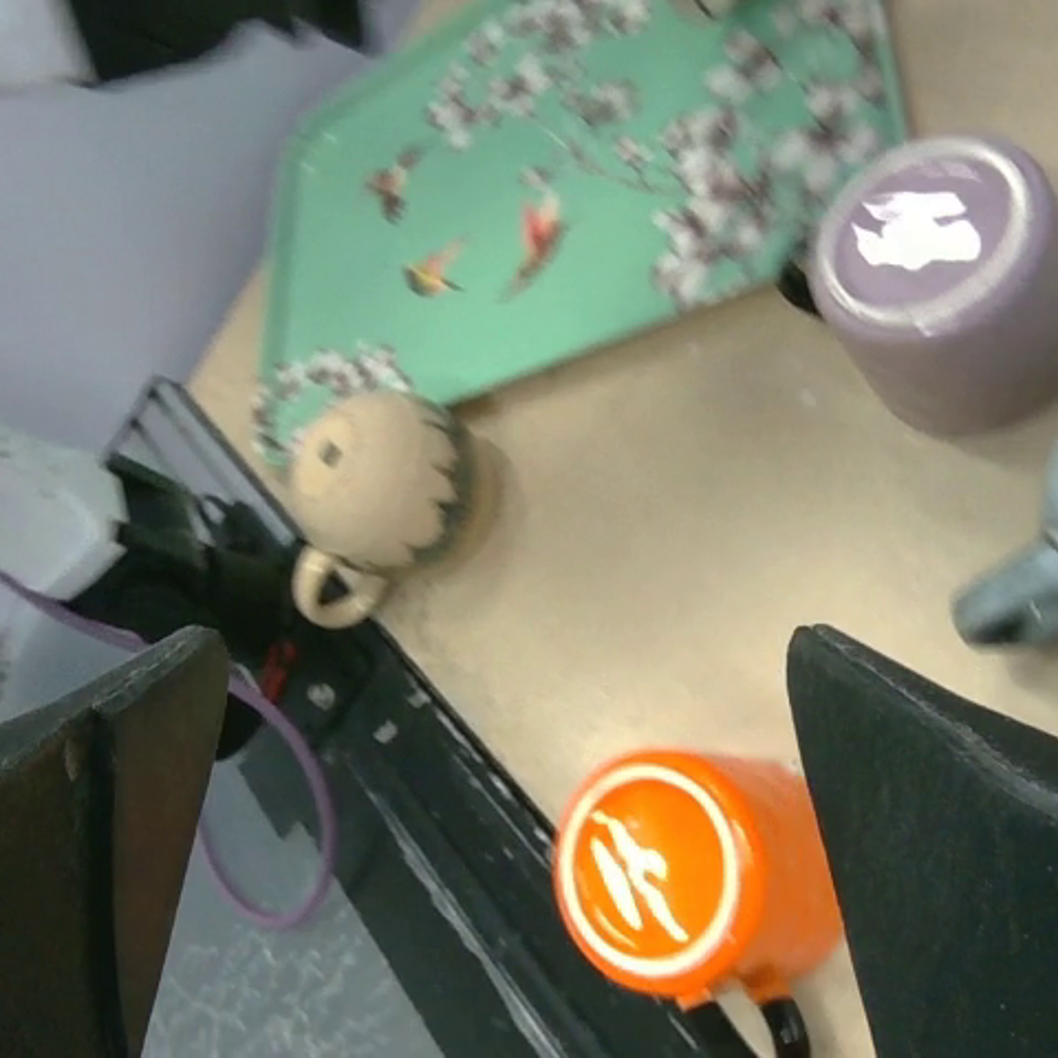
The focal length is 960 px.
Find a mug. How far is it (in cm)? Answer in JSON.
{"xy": [695, 891], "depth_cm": 31.8}
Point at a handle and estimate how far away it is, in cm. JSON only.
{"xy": [344, 611], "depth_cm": 54.9}
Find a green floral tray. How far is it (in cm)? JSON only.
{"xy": [571, 170], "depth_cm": 56.3}
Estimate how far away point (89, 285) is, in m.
0.727
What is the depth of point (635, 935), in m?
0.326
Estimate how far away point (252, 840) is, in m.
0.569
